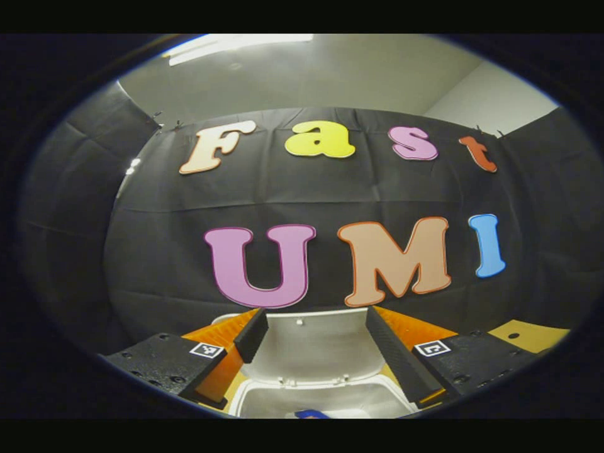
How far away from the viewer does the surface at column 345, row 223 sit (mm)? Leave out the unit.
532

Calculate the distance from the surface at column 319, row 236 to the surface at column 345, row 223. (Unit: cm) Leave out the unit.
8.2

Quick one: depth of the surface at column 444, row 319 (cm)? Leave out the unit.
46.0

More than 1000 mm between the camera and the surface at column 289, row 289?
no

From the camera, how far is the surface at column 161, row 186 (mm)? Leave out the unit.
613

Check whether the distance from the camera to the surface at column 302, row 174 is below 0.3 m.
no

